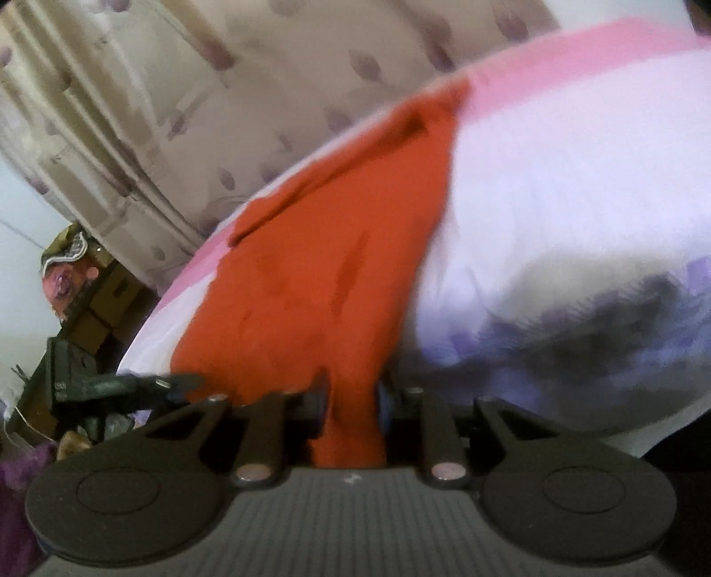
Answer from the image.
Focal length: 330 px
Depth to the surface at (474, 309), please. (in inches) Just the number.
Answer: 5.8
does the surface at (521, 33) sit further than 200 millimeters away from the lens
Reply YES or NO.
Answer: YES
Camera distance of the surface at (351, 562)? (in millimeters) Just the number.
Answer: 37
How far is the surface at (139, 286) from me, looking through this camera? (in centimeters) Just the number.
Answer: 114.5
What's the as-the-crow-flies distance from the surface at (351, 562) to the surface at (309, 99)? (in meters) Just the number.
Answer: 0.779
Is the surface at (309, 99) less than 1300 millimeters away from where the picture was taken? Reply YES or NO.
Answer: YES
